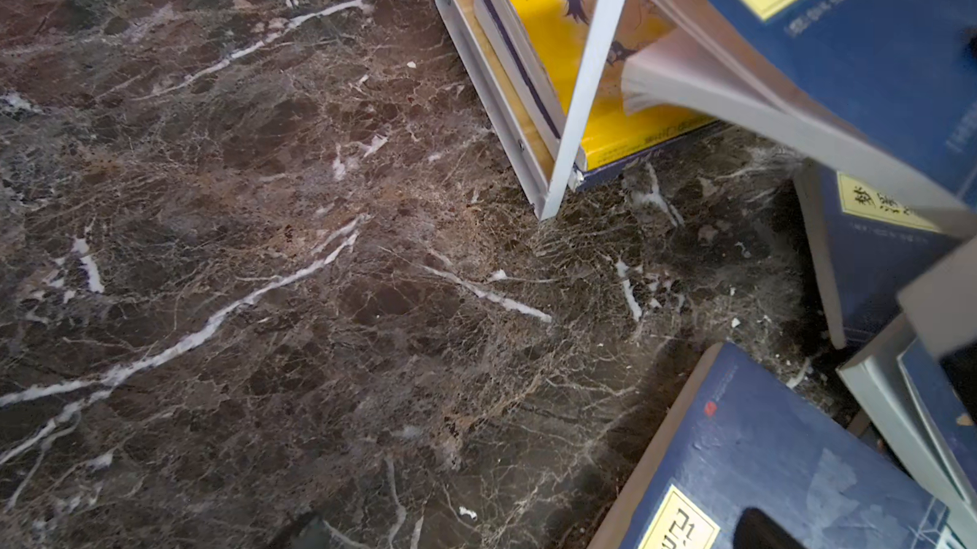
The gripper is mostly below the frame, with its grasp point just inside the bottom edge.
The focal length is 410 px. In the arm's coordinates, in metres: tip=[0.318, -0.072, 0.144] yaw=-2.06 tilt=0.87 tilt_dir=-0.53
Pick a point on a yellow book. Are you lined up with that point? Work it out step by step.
Yellow book: at (544, 3)
Spot straight below the gripper: (508, 507)
Offset right in the picture ≈ 0.014 m
Offset up in the picture ≈ 0.250 m
Picture right, in the arm's axes = (cos(yaw), sin(yaw)) = (cos(-2.06), sin(-2.06)) = (-0.470, -0.883)
Picture up, in the arm's axes = (-sin(yaw), cos(yaw)) = (0.883, -0.470)
Move = offset right × picture right + offset up × picture up = 0.014 × (-0.470, -0.883) + 0.250 × (0.883, -0.470) = (0.214, -0.130) m
Target = tip + move = (0.318, -0.072) + (0.214, -0.130) = (0.532, -0.202) m
Distance to move = √(0.214² + (-0.130)²) = 0.250 m
Lined up (within 0.02 m)? 0.250 ≥ 0.02, so no
